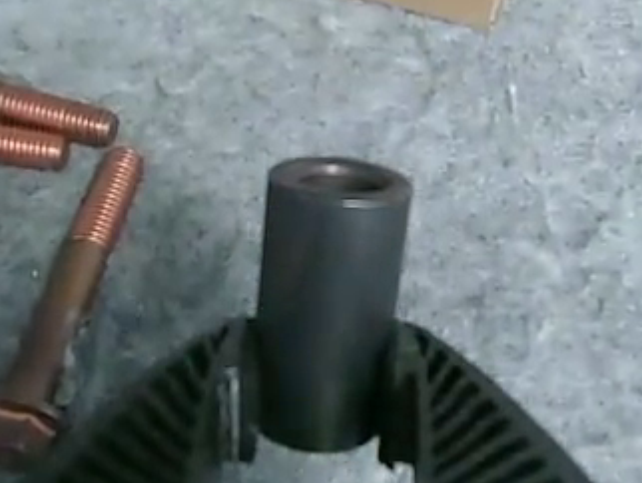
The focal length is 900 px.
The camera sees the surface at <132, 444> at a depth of 4 inches.
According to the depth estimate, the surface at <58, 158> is 8 inches from the camera.
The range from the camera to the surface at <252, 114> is 9 inches.
